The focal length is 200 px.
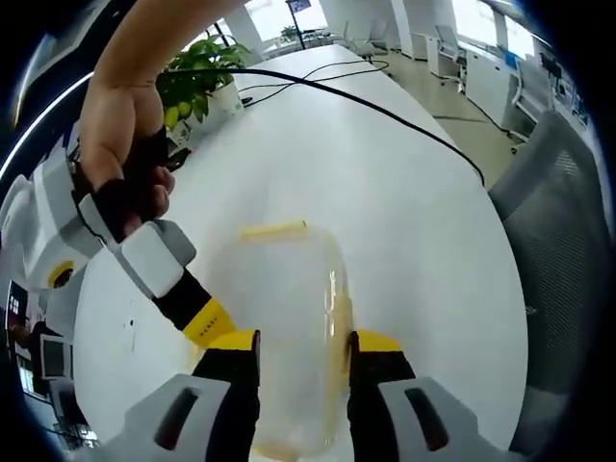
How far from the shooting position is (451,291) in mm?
159

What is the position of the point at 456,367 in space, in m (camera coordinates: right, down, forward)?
(0.143, 0.121, 0.121)

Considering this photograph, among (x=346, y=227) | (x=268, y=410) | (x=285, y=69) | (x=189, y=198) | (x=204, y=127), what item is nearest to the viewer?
(x=268, y=410)

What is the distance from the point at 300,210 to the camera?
25.8 cm

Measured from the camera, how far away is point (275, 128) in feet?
1.287

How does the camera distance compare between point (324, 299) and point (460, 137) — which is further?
point (460, 137)

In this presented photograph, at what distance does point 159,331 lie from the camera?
0.743ft

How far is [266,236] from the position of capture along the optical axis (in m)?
0.253

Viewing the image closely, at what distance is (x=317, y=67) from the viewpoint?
61.9cm

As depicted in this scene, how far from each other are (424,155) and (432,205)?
3.87 inches

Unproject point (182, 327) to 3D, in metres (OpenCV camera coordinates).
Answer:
(-0.066, 0.048, 0.089)

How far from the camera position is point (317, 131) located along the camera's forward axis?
1.122ft

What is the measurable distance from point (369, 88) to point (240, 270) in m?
0.530

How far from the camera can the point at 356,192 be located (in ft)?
0.815

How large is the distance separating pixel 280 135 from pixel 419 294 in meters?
0.365

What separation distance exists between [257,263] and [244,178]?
16.6 cm

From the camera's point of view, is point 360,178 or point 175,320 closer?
point 175,320

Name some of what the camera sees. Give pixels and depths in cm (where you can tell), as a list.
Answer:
- white table [386, 193]: 23.5 cm
- clear rectangular plastic food container [289, 333]
- white counter [404, 212]: 21.6 cm
